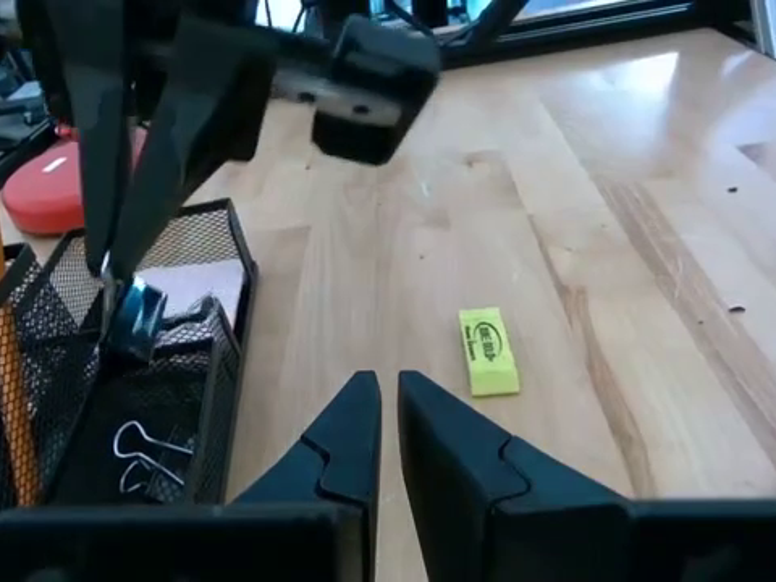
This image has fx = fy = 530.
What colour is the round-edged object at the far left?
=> The round-edged object at the far left is red.
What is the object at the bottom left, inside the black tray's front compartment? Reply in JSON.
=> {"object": "binder clip"}
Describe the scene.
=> Dark gripper jaws reach over a light wooden work surface with a small yellow-green block on it. On the left, another gripper holds a small dark, shiny item over a black mesh organizer with stationery in it. A red object sits behind the organizer.
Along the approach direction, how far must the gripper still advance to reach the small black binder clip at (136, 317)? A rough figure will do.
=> roughly 5 cm
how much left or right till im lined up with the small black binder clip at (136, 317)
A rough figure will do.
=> left by 7 cm
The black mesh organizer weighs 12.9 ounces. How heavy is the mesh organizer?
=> The mesh organizer weighs 12.9 ounces.
